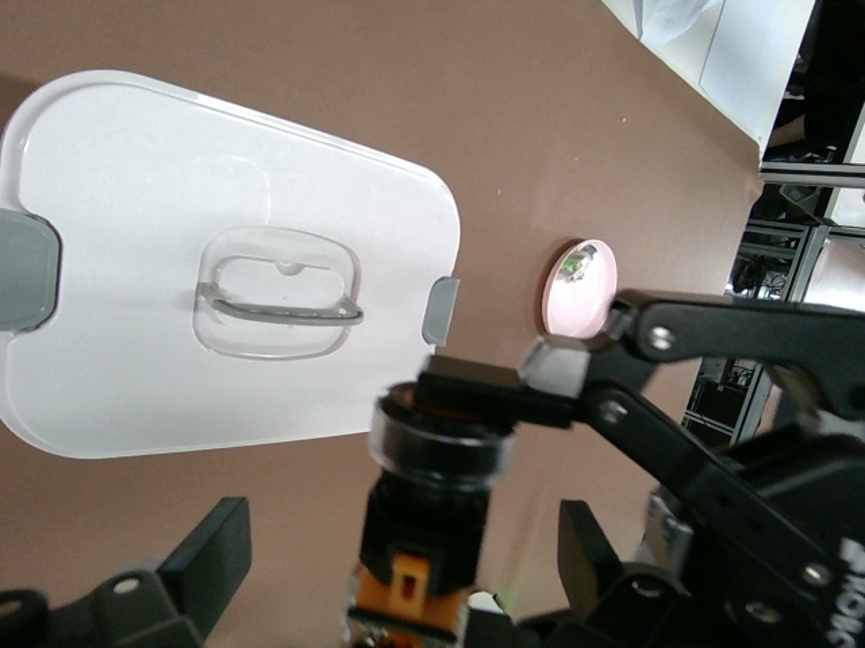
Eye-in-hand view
Q: What's the approach-axis offset to the spot located at (410, 587) from the fingertips? Don't use digits.
A: Twenty millimetres.
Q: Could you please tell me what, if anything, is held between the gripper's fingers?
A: Nothing that can be seen.
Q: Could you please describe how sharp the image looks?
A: Mostly clear, slightly soft in places.
Q: Up or down in my own frame, to aim at the spot located at (410, 587)?
A: Down.
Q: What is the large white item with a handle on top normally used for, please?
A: Covering a container, as a lid.
